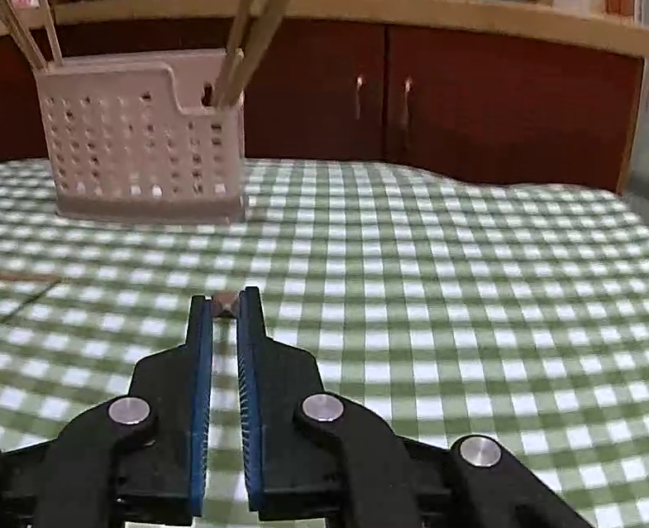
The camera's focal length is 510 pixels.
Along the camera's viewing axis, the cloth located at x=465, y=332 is 0.329 m out.
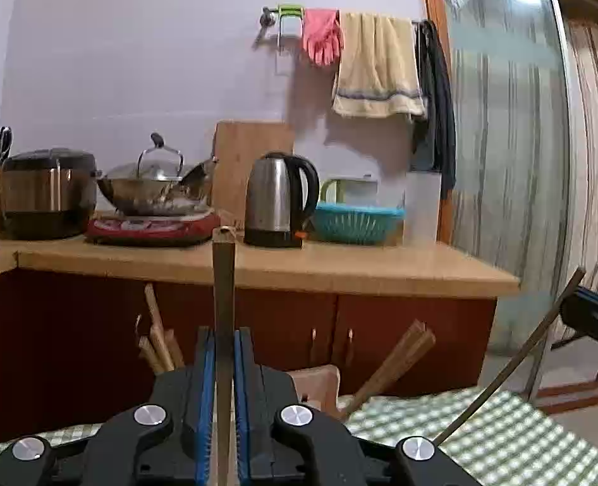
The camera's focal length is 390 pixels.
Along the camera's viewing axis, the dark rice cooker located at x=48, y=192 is 0.837 m out.
